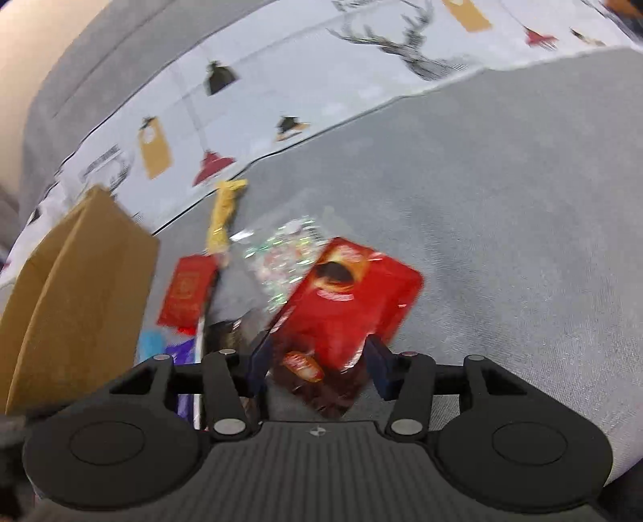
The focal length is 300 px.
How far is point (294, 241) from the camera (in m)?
0.256
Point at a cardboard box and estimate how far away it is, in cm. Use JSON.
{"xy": [70, 321], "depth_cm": 21.0}
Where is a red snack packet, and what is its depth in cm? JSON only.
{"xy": [356, 292], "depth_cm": 19.3}
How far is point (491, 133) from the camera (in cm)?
23.6
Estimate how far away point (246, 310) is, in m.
0.237
